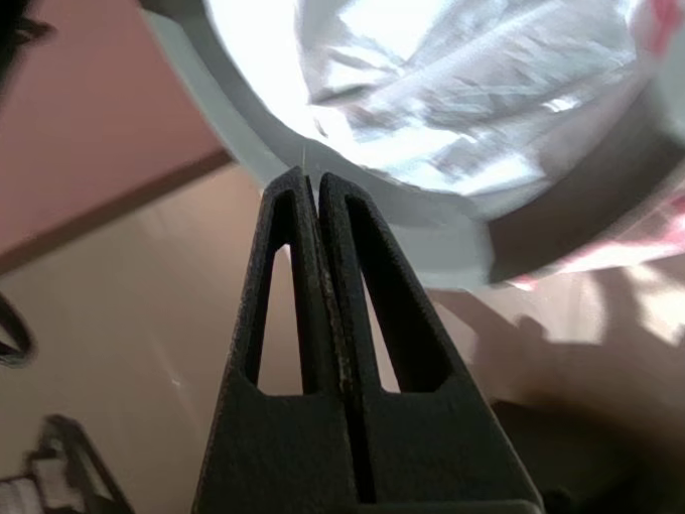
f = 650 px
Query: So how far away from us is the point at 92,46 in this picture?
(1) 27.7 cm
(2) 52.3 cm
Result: (2) 52.3 cm
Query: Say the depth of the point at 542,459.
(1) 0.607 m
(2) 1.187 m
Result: (1) 0.607 m
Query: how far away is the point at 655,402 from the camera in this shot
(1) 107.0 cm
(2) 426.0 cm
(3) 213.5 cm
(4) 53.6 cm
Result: (4) 53.6 cm
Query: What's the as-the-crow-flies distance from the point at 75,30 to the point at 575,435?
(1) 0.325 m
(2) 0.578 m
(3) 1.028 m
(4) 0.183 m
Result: (2) 0.578 m
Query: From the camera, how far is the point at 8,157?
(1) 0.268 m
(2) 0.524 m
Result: (2) 0.524 m
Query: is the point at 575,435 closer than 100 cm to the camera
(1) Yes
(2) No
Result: (1) Yes
